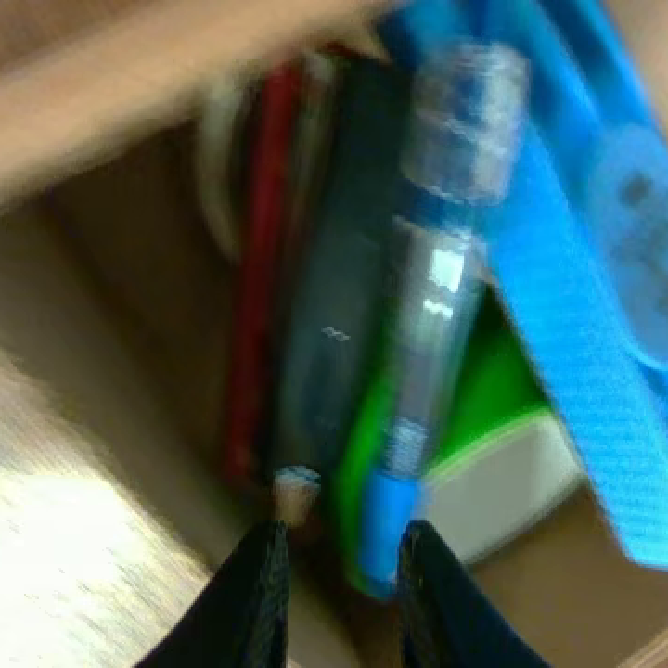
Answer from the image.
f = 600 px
- hand-cam up/down offset from the gripper's centerline to the blue pen at 472,80: 7 centimetres up
- the blue pen at 472,80 left/right of gripper: right
- the blue pen at 472,80 depth from viewpoint: 10 centimetres
